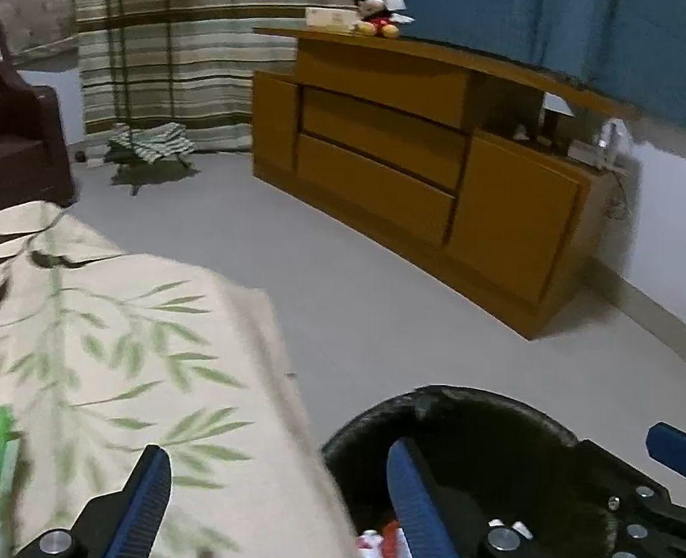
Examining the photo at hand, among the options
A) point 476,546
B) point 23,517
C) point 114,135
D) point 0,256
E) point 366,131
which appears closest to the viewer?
point 476,546

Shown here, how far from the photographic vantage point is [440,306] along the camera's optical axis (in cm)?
128.8

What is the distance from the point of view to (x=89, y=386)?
18.0 cm

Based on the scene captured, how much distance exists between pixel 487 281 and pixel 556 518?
39.77 inches

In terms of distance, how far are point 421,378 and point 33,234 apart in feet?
2.924

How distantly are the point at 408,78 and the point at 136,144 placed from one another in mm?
1200

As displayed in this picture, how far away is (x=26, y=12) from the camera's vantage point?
1495 mm

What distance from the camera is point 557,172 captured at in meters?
0.971

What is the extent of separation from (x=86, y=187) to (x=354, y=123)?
1.278 meters

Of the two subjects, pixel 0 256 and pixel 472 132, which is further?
pixel 472 132

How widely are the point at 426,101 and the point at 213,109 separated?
124.9cm

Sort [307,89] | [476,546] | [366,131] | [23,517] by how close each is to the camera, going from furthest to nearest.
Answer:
[307,89], [366,131], [23,517], [476,546]

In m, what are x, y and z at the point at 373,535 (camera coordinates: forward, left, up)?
(0.314, -0.030, -0.201)

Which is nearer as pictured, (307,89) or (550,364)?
(550,364)

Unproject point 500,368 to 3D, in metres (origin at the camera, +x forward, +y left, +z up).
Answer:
(1.098, -0.416, -0.218)

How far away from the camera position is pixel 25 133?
1.436 m

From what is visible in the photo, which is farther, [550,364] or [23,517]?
[550,364]

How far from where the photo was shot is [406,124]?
4.103ft

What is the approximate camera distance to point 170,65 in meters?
1.760

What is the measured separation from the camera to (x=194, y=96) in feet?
6.296

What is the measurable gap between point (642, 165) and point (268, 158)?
4.697 ft

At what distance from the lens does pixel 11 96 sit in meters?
1.414

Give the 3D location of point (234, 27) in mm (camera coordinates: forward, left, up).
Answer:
(1811, 452, 1193)
